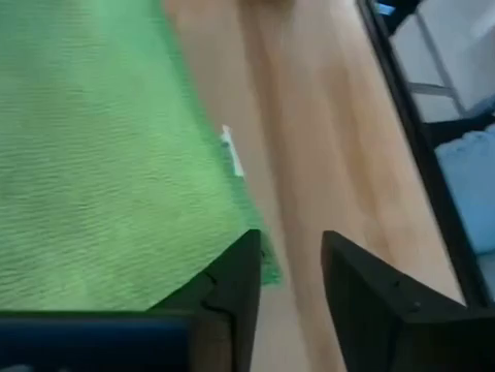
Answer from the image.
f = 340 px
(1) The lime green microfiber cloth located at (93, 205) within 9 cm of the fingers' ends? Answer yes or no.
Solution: yes
